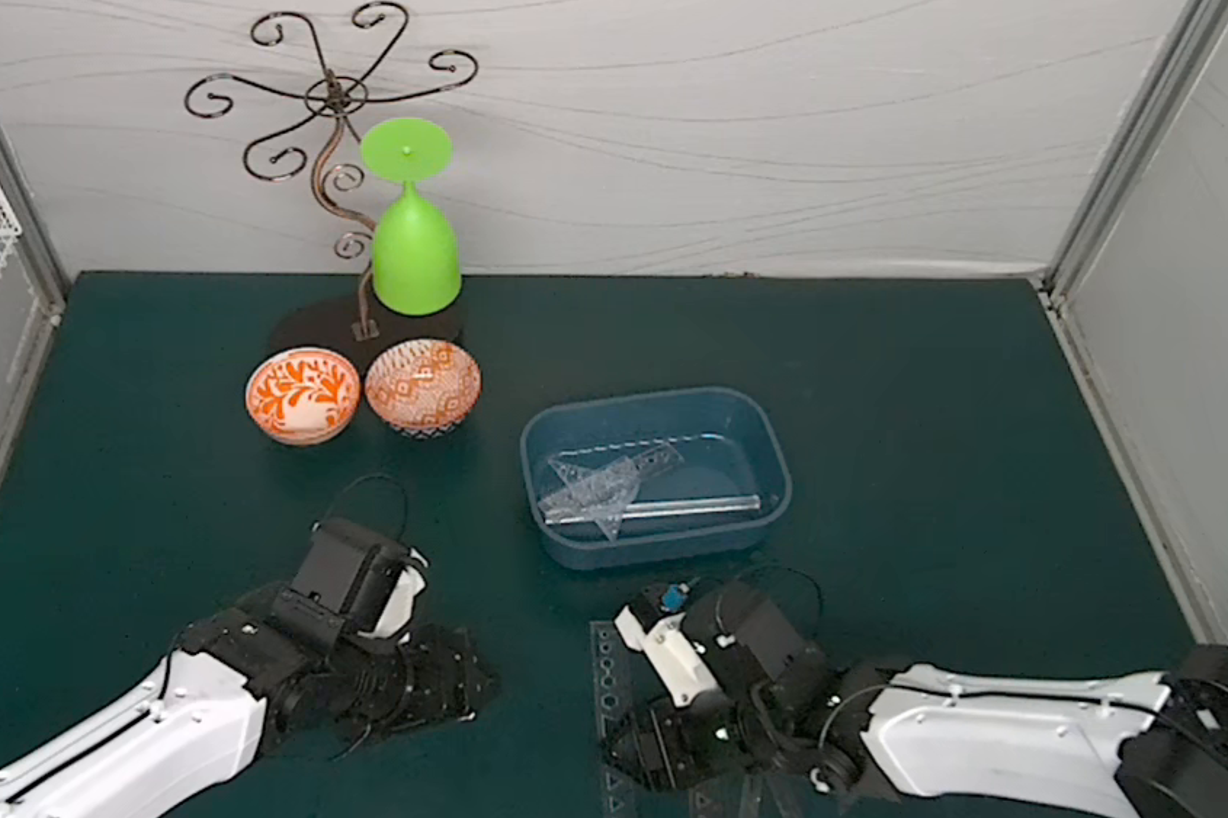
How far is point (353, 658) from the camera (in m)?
0.71
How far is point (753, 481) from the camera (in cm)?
105.1
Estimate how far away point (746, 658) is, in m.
0.70
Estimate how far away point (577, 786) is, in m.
0.87
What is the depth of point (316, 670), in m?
0.64
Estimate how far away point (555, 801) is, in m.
0.86
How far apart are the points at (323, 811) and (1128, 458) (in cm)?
89.8
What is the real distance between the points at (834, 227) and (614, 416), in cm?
37.0
